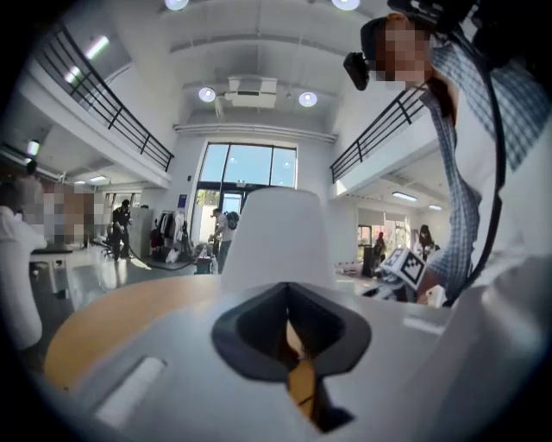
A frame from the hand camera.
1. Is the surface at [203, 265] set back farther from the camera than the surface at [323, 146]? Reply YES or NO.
NO.
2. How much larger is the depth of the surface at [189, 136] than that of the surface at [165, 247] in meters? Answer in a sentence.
The distance from the camera to the surface at [189, 136] exceeds that to the surface at [165, 247] by 0.77 metres.
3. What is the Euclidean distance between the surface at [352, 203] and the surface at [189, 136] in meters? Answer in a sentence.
Going straight from the surface at [352, 203] to the surface at [189, 136] covers 6.21 metres.
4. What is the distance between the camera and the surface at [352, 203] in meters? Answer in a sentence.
The range from the camera to the surface at [352, 203] is 4.04 metres.
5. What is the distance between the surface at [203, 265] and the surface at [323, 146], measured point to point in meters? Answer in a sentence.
The distance of the surface at [203, 265] from the surface at [323, 146] is about 5.08 metres.
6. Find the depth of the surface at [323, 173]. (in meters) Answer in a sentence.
Measured from the camera, the surface at [323, 173] is 4.06 metres away.
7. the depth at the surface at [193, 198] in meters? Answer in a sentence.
The surface at [193, 198] appears at a camera distance of 3.67 metres.
